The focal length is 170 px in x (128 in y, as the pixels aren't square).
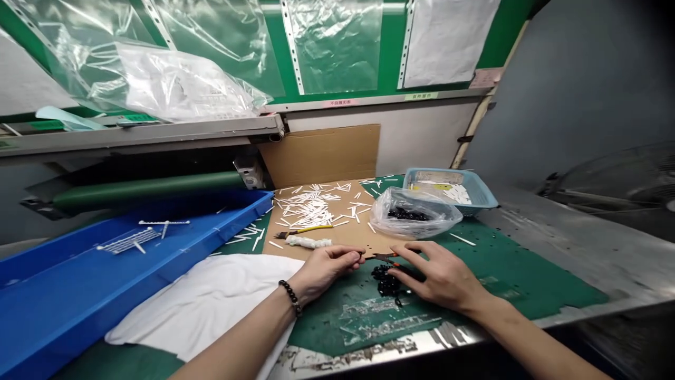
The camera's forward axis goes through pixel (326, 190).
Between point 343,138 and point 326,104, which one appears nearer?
point 326,104

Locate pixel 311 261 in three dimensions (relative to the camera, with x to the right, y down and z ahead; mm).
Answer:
(-26, 158, 282)

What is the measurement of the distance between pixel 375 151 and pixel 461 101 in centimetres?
35.2

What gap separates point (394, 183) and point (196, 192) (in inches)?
27.62

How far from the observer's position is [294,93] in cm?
46.9

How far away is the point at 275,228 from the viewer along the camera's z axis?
46.4 centimetres

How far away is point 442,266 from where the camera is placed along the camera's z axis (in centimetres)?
24.8

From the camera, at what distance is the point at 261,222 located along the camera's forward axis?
505 mm

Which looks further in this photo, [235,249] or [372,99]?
[372,99]

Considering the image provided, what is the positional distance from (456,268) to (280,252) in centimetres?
33.4

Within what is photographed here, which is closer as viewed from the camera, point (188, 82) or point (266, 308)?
point (266, 308)

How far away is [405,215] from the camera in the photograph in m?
0.46

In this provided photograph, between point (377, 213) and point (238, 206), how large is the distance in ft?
1.54

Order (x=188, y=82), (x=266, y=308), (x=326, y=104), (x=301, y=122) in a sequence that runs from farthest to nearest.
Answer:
(x=301, y=122) > (x=326, y=104) > (x=188, y=82) > (x=266, y=308)

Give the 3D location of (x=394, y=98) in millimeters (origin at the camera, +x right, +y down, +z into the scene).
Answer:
(208, -380, 518)

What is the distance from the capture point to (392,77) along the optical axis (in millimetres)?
480

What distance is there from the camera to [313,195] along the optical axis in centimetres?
61.7

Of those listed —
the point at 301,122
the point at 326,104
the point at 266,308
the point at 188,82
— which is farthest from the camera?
the point at 301,122

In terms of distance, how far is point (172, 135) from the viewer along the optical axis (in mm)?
372

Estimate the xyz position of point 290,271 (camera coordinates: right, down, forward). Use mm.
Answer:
(-73, 209, 327)

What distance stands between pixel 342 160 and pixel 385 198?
0.948 feet

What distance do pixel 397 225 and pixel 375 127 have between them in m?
0.44

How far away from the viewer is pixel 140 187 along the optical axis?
44.9 cm
